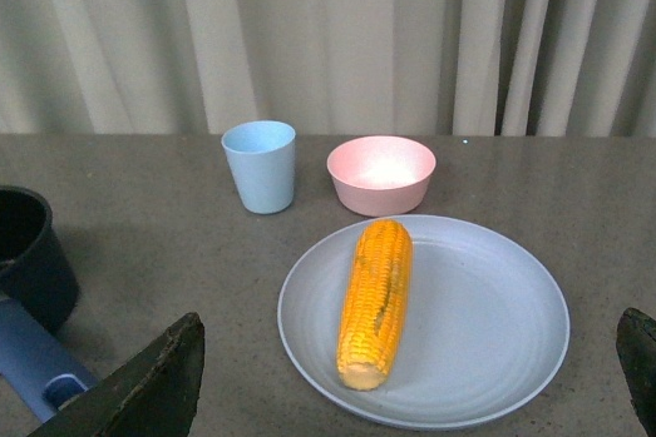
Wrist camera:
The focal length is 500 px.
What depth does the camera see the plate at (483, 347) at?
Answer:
0.387 m.
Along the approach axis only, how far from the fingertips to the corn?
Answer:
I'd say 0.205 m.
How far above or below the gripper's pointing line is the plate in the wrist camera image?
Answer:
Estimate: 0.215 m down.
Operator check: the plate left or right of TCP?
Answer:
Right, that's it.
